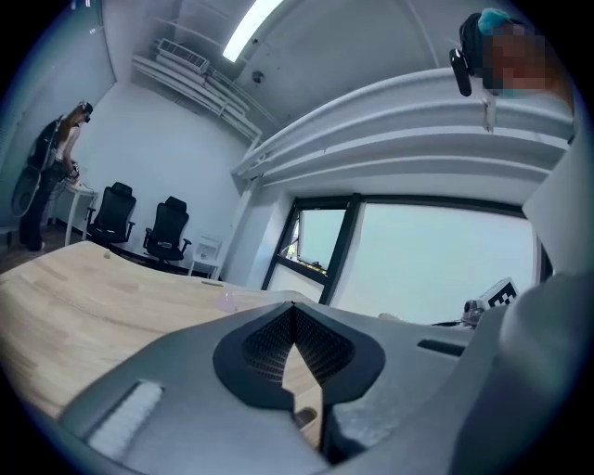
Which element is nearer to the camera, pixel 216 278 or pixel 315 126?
pixel 315 126

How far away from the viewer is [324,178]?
1384mm

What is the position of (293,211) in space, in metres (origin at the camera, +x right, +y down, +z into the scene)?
(-0.036, -0.322, 1.997)

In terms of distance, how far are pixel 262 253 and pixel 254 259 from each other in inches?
4.82

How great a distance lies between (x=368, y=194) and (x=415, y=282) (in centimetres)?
89.6

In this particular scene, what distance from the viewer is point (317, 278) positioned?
4.464ft

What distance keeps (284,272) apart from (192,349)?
1809 millimetres

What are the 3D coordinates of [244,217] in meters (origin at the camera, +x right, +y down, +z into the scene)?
(-0.901, -0.293, 2.354)

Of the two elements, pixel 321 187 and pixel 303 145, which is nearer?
pixel 303 145

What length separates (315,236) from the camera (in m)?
1.860

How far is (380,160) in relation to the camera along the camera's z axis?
979mm

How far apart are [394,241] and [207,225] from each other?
2672mm

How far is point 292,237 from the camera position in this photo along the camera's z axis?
207.4cm

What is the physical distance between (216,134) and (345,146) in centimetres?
236.7

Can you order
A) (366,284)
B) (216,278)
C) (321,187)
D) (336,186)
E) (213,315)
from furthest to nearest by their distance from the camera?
1. (216,278)
2. (321,187)
3. (336,186)
4. (366,284)
5. (213,315)

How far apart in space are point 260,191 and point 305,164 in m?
1.158

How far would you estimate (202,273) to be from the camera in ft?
7.085

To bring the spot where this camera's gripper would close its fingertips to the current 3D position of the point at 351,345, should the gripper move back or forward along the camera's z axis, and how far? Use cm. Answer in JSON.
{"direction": "back", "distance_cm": 5.9}

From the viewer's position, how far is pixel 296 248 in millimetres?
2116

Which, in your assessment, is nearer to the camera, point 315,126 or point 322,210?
point 315,126

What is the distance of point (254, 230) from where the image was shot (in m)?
2.025

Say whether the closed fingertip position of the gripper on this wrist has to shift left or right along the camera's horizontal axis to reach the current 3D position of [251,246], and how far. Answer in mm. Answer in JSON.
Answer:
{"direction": "left", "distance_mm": 649}

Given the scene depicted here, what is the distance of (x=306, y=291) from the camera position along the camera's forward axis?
1.455 metres

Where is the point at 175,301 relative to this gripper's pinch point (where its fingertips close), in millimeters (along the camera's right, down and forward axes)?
(-421, 180, 257)

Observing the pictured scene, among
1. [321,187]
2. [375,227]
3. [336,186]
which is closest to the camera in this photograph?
[375,227]

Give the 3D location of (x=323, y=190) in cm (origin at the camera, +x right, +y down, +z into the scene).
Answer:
(31.2, -50.4, 155.8)

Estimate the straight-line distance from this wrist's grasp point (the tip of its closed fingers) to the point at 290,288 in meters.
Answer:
1.640
